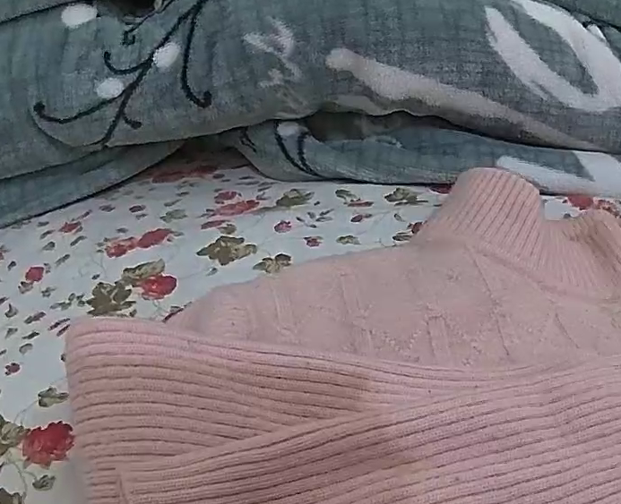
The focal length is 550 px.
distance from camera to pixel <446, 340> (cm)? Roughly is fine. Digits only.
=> 18
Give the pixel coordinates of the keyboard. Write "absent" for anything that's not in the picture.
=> absent
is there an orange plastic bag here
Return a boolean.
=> false
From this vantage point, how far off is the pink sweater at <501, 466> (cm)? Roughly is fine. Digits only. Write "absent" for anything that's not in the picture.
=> 11
